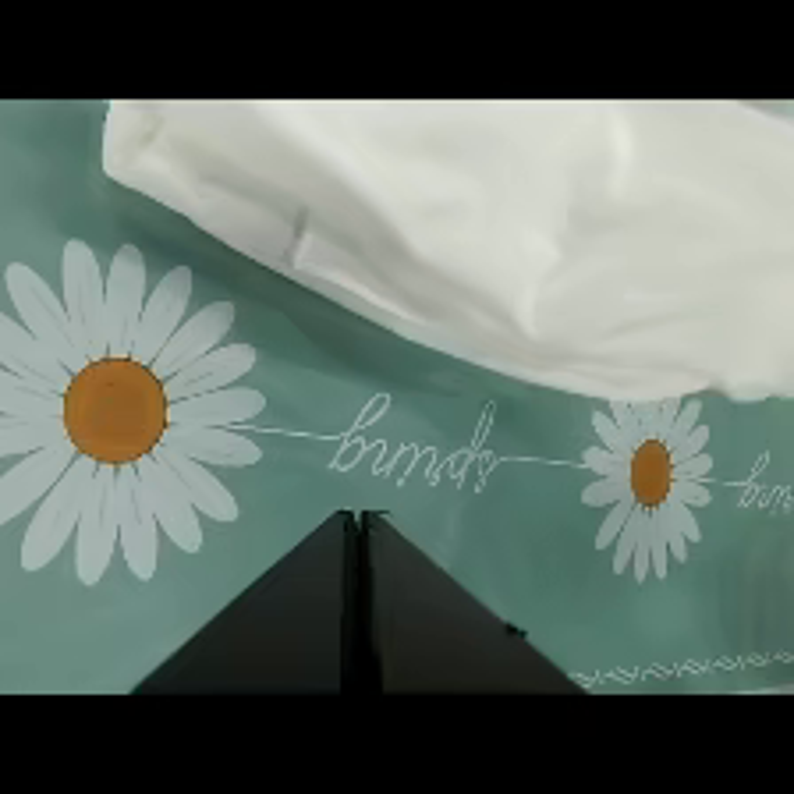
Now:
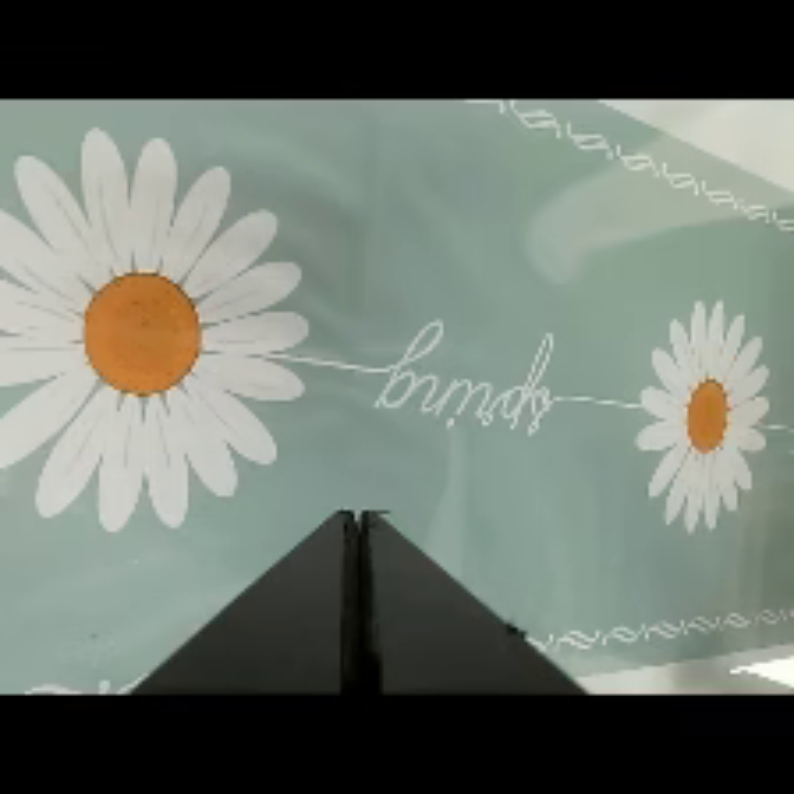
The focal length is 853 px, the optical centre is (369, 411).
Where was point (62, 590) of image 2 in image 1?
[44, 635]
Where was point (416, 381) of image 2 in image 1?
[366, 445]
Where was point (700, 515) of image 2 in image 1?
[649, 566]
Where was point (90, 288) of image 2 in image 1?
[69, 373]
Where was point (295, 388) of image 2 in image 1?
[254, 454]
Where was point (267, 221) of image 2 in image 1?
[225, 310]
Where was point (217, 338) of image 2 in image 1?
[182, 412]
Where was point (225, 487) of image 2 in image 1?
[190, 543]
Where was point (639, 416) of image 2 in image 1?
[583, 474]
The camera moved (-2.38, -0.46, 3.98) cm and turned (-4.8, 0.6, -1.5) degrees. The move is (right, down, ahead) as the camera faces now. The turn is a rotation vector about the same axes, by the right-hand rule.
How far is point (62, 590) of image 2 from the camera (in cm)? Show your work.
Same point in image 1: (44, 635)
Lens distortion: small
Corrected for the turn = (44, 635) rotated by (4.8, -0.6, 1.5) degrees = (35, 552)
Parallax in y = 552 - 590 = -38 px
Pixels from centre = 552 - 411 = 141 px
Depth = (focal length · move down - pixels from centre · move ahead) / parallax = (853 · (-0.46) - 141 · 3.98) / (-38) = (-392.38 - 561.18) / (-38) = -953.56 / (-38) = 25.1 cm
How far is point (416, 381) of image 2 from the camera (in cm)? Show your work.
Same point in image 1: (366, 445)
Lens distortion: small
Corrected for the turn = (366, 445) rotated by (4.8, -0.6, 1.5) degrees = (357, 373)
Parallax in x = 357 - 416 = -59 px
Pixels from centre = 357 - 369 = -12 px
Depth = (focal length · move right - pixels from centre · move ahead) / parallax = (853 · (-2.38) - (-12) · 3.98) / (-59) = (-2030.14 - (-47.76)) / (-59) = -1982.38 / (-59) = 33.6 cm
